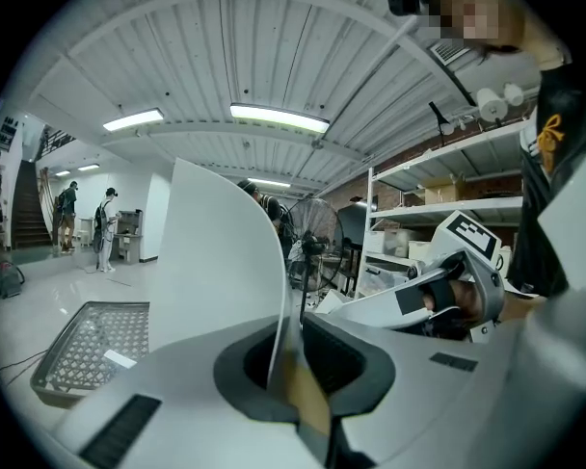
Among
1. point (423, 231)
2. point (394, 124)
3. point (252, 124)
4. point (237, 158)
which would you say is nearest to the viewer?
point (423, 231)

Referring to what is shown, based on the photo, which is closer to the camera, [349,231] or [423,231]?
[423,231]

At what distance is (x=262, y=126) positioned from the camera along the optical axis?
2.24 m

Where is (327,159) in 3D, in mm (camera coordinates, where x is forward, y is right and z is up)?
(3196, 798, 1789)

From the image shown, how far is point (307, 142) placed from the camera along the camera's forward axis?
2432mm

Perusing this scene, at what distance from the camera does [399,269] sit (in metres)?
1.25

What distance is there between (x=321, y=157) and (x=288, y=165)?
98.9cm

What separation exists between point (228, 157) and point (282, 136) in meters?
1.93

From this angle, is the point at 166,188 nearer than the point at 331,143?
No

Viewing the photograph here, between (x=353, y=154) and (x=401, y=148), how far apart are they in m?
1.02

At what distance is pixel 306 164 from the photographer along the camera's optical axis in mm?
3590

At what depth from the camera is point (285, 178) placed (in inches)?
177.04

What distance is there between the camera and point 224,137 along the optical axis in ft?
8.45

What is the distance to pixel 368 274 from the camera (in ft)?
4.56

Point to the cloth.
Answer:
[228,271]

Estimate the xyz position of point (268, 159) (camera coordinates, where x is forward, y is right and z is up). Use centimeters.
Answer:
(352.5, -63.9, 194.4)

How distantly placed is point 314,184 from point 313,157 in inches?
58.82

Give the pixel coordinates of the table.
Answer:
(83, 349)

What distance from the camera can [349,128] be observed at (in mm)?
2045
